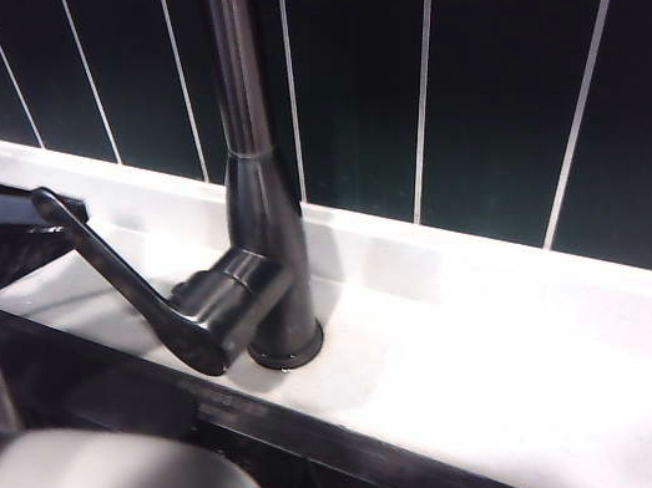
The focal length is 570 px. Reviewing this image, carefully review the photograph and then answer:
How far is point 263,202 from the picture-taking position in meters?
0.28

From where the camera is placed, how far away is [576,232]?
31.4cm

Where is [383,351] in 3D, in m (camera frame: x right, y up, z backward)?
(0.036, -0.068, -0.355)

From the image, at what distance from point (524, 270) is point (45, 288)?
0.33 meters

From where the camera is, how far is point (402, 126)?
1.048ft

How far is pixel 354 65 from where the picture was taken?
308 millimetres

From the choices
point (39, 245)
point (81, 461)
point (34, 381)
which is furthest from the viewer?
point (34, 381)

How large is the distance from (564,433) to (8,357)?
0.34m

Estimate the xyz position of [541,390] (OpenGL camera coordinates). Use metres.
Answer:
(0.124, -0.084, -0.325)

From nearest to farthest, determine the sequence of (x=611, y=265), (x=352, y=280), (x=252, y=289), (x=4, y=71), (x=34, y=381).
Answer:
(x=252, y=289)
(x=611, y=265)
(x=34, y=381)
(x=352, y=280)
(x=4, y=71)

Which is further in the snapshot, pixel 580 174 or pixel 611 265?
pixel 611 265

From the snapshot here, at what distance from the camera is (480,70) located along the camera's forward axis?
28.3 cm

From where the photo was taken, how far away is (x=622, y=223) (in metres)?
0.30

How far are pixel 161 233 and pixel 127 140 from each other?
76mm

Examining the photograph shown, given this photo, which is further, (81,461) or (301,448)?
(301,448)

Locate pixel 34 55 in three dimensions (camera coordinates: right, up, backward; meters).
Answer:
(-0.204, 0.132, -0.404)

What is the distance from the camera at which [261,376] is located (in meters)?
0.34

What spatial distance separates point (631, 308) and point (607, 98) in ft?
0.40

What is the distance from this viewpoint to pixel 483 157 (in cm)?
31.1

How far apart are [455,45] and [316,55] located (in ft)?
0.25

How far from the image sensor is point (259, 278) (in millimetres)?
286

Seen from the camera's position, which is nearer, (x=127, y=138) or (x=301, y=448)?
(x=301, y=448)

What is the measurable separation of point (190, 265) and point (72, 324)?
89 mm
